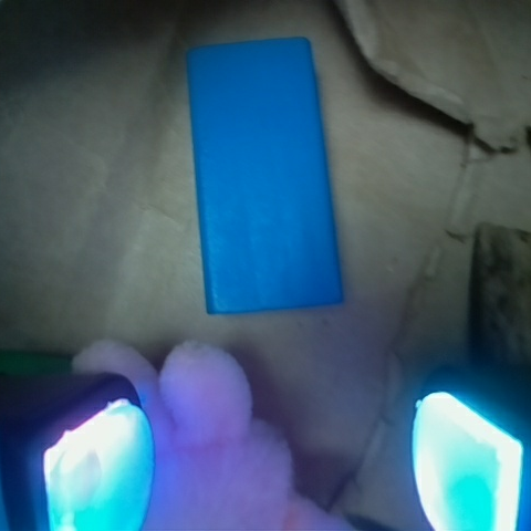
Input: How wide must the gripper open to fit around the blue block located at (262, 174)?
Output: 1.1 inches
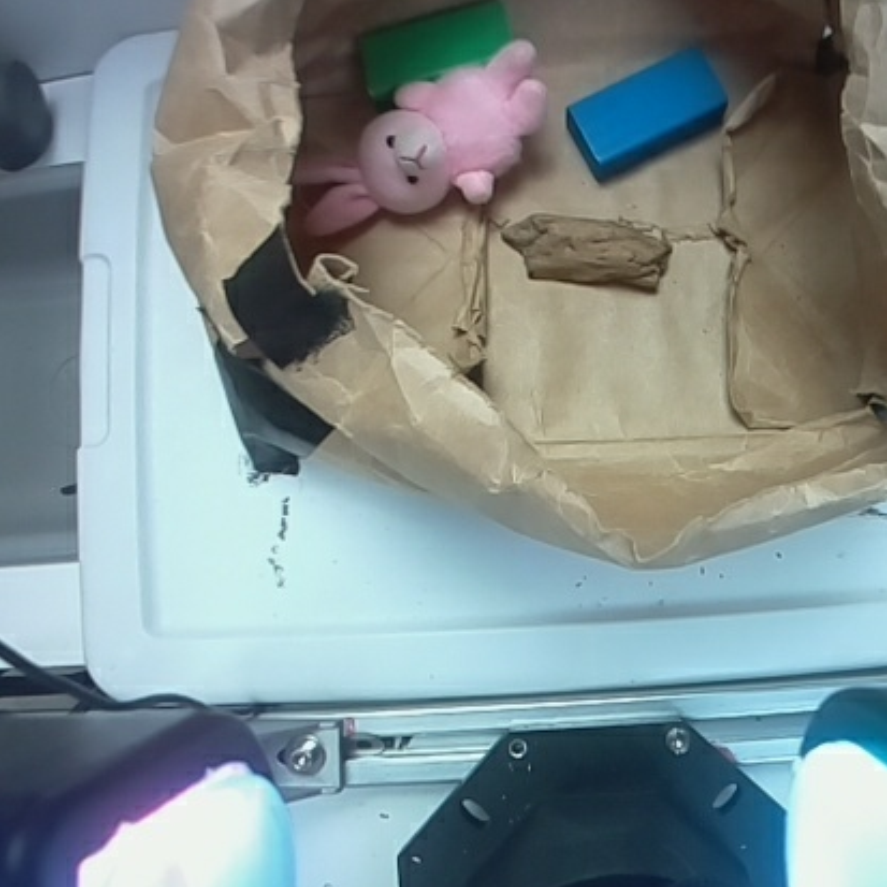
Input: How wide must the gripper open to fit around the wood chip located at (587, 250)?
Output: 1.1 inches
